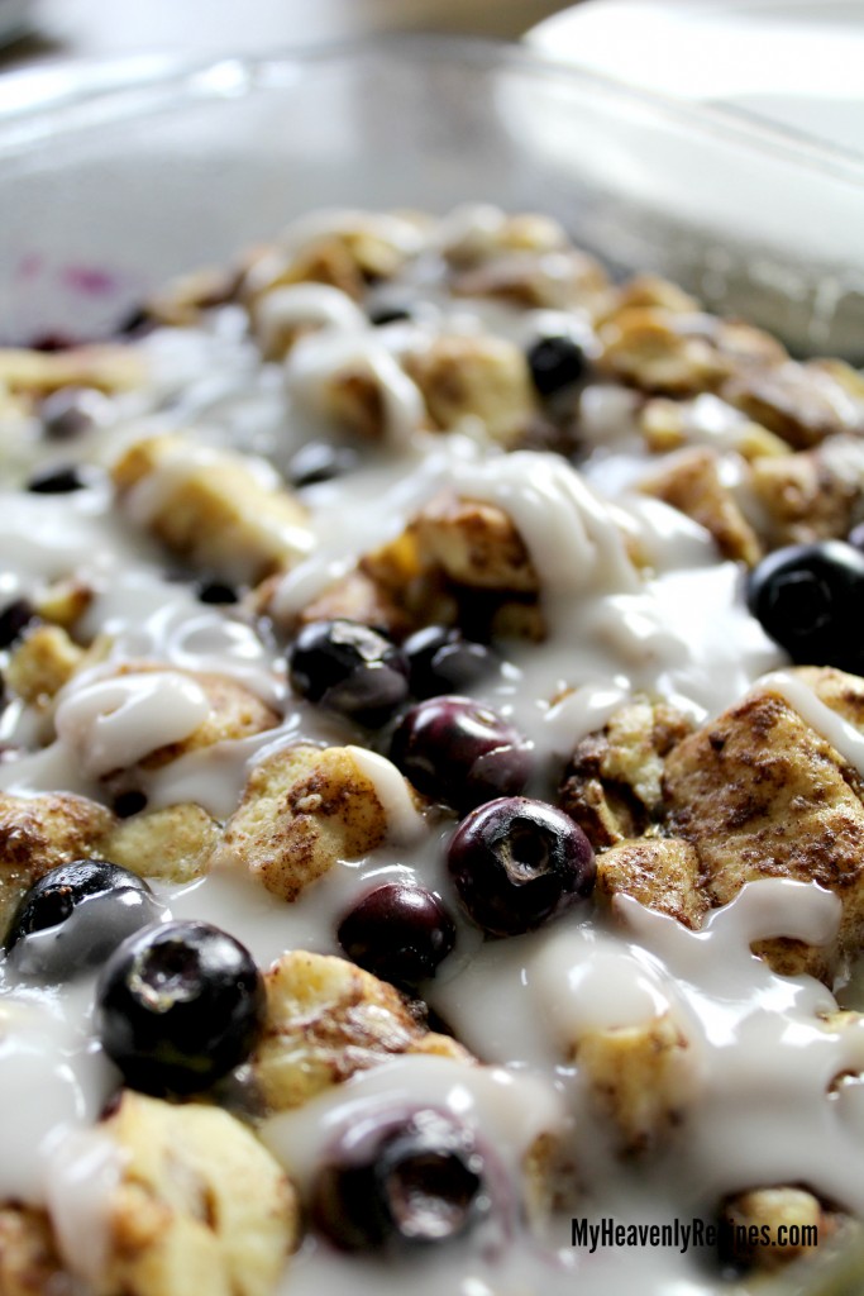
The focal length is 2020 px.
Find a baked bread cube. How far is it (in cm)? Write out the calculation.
Position in the image: (332, 1028)
Edge pixels: (262, 1035), (462, 1046)
Size in the image = √((462 - 262)² + (1046 - 1035)²) = 200 px
True size ≈ 1.7 cm
Distance = focal length · true size / size in the image = 2020 · 1.7 / 200 = 17.2 cm
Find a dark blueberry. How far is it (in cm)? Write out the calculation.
Position in the image: (401, 1186)
Edge pixels: (313, 1211), (482, 1163)
Size in the image = √((482 - 313)² + (1211 - 1163)²) = 176 px
True size ≈ 1.4 cm
Distance = focal length · true size / size in the image = 2020 · 1.4 / 176 = 16.1 cm
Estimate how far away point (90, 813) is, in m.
0.192
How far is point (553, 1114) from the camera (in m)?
0.165
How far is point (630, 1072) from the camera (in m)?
0.164
